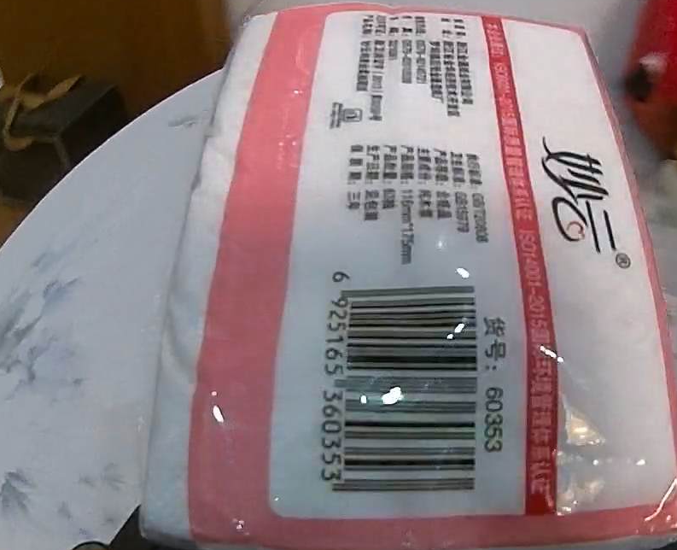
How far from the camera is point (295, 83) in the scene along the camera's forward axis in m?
0.087

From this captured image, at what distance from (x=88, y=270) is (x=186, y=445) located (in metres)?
0.389

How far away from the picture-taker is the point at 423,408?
6.0 centimetres

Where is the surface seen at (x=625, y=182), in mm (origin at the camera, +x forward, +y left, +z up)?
(76, -46, 16)

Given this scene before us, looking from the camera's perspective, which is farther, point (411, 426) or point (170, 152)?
point (170, 152)

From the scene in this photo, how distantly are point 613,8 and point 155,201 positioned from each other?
0.553 metres

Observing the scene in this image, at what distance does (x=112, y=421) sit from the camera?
312 millimetres

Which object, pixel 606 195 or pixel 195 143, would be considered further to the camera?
pixel 195 143

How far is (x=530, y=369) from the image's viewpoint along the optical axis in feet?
0.201

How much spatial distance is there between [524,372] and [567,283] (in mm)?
15

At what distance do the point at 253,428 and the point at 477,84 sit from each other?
0.217 feet

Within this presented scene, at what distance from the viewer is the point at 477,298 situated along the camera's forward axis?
0.066 m

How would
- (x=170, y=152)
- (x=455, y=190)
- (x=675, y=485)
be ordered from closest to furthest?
(x=675, y=485), (x=455, y=190), (x=170, y=152)

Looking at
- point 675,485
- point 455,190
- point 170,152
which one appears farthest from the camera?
point 170,152

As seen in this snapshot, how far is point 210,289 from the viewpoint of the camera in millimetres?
72

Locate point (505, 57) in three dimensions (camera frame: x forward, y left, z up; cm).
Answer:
(8.9, -3.0, 4.1)

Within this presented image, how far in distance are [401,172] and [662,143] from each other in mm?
498

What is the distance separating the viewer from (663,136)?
0.434 metres

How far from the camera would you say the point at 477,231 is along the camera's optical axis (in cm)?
7.0

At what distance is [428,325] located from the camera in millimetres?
65

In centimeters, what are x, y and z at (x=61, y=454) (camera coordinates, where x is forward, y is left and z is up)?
(29.7, 18.7, -11.2)

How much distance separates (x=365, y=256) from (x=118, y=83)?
72.9cm
